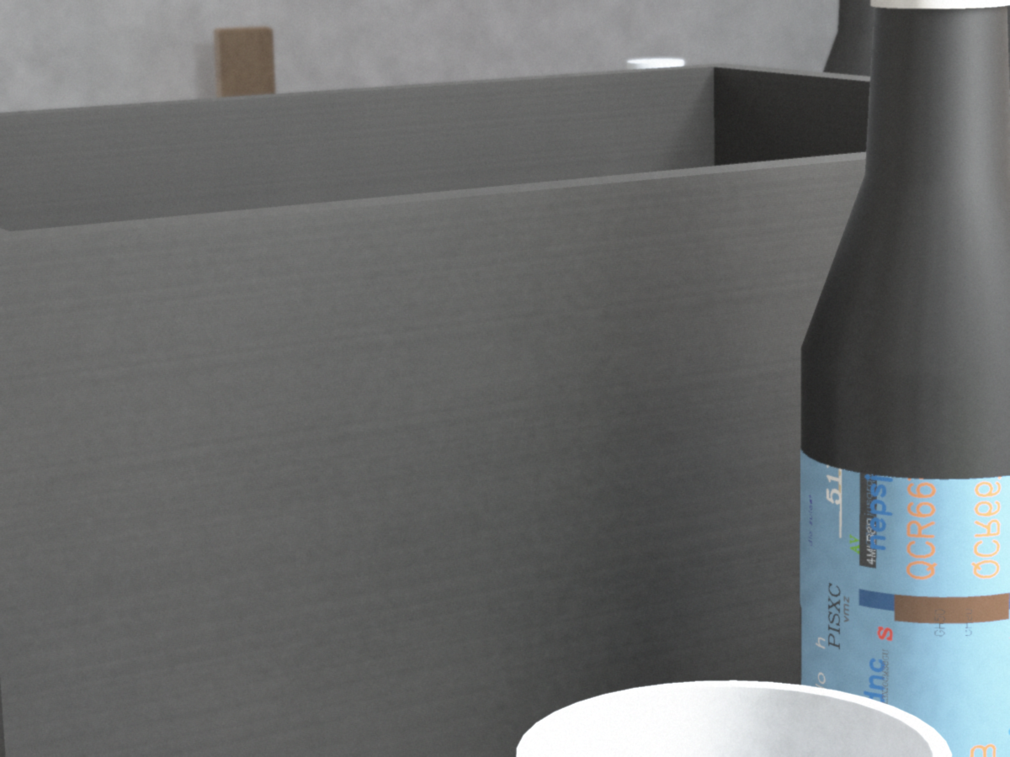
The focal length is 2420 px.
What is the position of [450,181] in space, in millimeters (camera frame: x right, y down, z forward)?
(-20, -73, 892)

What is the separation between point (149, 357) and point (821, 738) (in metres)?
0.175

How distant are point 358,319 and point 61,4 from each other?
11.831 feet

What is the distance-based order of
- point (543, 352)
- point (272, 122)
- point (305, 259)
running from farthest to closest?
1. point (272, 122)
2. point (543, 352)
3. point (305, 259)

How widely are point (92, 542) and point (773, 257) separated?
19.1cm

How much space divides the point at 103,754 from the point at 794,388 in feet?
0.662

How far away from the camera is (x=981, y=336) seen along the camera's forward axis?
0.513m

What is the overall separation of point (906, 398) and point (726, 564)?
0.398ft

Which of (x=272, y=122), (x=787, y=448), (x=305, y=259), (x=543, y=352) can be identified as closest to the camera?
(x=305, y=259)

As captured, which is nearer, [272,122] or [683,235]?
[683,235]

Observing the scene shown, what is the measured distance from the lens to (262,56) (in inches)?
153.61

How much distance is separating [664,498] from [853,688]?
93 mm

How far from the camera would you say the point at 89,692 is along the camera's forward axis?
541 mm

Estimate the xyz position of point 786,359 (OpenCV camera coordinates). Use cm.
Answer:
(7.3, -0.5, 62.3)

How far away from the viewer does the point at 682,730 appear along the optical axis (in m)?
0.463

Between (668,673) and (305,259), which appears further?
(668,673)

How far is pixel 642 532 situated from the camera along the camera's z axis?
60.9 cm

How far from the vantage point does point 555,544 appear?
0.597 m

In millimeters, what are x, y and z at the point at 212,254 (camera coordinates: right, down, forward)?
(-65, -28, 539)

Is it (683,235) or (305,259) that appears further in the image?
(683,235)

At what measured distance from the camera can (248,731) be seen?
56.3 centimetres

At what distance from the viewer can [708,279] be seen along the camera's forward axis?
606 mm

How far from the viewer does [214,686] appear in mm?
556
